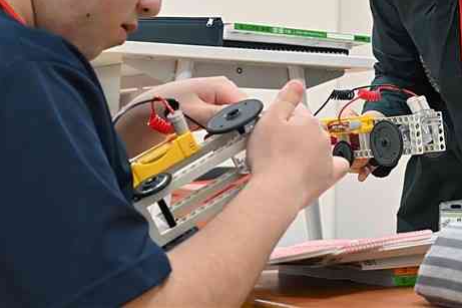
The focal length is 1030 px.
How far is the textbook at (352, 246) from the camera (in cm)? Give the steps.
Edge pixels: (270, 258), (431, 242)
Real span ≈ 16.6 cm
Span in the image = √((431 - 270)² + (258 - 242)²) = 162 px
Distance from the camera = focal length · real span / span in the image = 1030 · 16.6 / 162 = 105.5 cm
